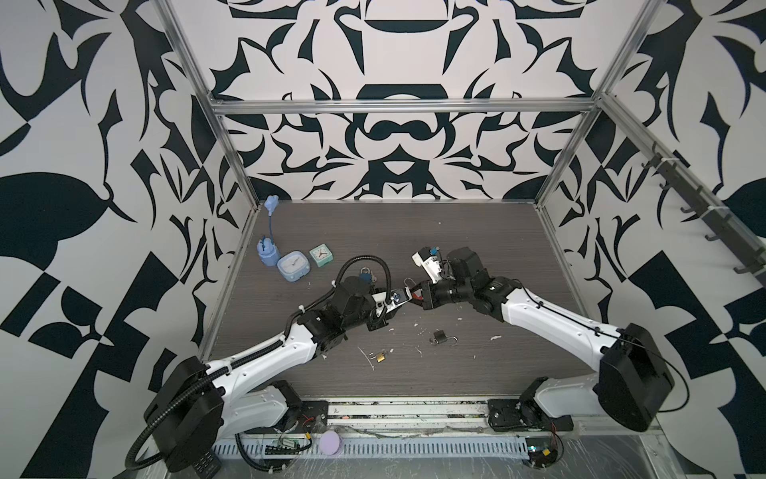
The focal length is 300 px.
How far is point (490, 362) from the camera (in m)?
0.845
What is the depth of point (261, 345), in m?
0.505
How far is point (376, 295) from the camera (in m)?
0.711
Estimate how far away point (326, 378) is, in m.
0.825
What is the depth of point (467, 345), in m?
0.876
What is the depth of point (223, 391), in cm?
42.7
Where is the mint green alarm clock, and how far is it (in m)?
(321, 253), 1.049 m
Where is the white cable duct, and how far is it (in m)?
(229, 448), 0.712 m
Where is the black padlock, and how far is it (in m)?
(440, 336), 0.885 m
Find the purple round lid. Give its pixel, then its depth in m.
(329, 440), 0.645 m
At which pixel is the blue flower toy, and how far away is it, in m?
(269, 254), 0.999 m
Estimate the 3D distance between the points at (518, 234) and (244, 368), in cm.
102.4
